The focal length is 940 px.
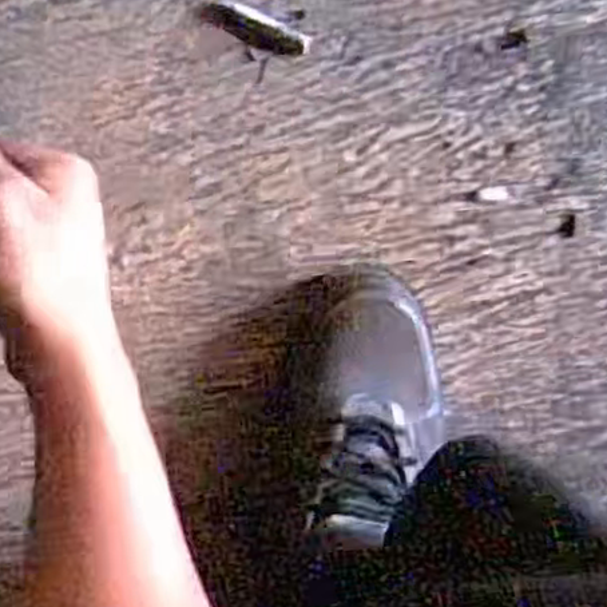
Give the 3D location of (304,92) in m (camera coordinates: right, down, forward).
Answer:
(0.000, -0.142, 0.627)

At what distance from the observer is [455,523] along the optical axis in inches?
19.05

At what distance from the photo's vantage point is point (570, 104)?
2.163 ft

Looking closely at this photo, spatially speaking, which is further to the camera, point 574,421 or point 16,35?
point 574,421

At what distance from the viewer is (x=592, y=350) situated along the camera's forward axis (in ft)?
2.206

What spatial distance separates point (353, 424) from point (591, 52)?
32.1 centimetres

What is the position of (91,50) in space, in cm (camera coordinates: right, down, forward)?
(-13.7, -16.4, 60.0)

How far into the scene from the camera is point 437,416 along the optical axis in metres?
0.593

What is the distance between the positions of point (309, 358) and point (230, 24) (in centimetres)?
22.8

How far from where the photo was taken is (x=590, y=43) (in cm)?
66.4

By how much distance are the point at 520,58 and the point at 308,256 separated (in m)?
0.205

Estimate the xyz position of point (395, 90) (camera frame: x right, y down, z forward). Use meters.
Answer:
(0.062, -0.146, 0.637)

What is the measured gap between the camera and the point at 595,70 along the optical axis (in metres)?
0.664

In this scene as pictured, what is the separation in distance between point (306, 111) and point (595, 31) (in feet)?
0.713

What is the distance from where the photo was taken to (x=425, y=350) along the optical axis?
23.77 inches

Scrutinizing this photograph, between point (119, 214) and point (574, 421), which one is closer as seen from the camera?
point (119, 214)

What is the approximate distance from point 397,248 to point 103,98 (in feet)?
0.725

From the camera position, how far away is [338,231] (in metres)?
0.637

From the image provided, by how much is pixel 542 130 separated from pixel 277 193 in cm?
19.3

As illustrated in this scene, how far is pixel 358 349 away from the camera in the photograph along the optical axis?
571 millimetres
